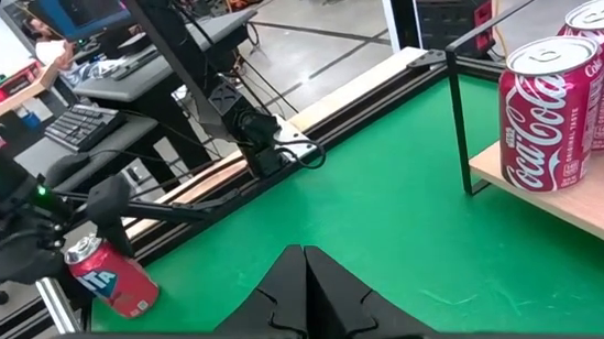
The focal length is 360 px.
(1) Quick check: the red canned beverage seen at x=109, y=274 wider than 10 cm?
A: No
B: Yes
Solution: A
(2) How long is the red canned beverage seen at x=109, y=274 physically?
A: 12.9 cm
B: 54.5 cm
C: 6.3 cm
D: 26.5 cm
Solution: A
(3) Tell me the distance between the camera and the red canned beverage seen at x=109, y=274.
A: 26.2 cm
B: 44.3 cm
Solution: B
